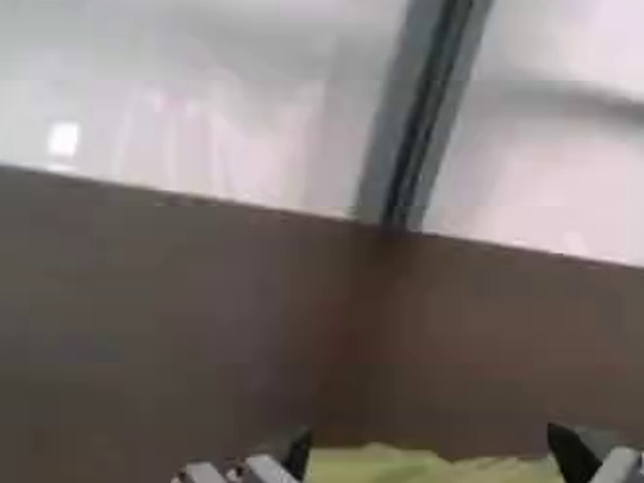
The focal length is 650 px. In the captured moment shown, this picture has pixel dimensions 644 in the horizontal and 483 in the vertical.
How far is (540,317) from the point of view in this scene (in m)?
0.483

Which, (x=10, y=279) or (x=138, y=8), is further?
(x=138, y=8)

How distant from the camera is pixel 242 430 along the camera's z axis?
311mm

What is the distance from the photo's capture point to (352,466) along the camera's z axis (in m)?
0.294

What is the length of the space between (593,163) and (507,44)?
0.673 feet

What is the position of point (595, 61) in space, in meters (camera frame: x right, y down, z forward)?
(0.331, -0.216, 0.758)

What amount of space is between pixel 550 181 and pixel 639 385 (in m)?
0.443

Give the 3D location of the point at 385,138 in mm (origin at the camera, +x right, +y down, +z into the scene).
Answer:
(79, -121, 774)

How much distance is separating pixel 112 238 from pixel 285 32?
35.2 centimetres

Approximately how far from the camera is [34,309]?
0.357 meters

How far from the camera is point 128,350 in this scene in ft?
1.133

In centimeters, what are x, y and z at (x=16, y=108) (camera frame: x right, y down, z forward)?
(-29.8, -13.0, 69.3)

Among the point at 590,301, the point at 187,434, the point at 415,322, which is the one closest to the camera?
the point at 187,434

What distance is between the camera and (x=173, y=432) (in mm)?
301

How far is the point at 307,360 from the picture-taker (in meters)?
0.372

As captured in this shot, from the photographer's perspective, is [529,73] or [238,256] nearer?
[238,256]

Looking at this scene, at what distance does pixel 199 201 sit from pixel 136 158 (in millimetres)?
249

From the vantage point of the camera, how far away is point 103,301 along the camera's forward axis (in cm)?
37.8

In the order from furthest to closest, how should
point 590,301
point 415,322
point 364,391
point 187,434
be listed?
point 590,301, point 415,322, point 364,391, point 187,434

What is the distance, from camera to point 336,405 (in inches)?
13.50

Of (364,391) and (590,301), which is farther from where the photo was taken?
(590,301)

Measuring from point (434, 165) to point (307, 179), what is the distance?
0.507 feet

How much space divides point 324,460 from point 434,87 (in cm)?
53.8
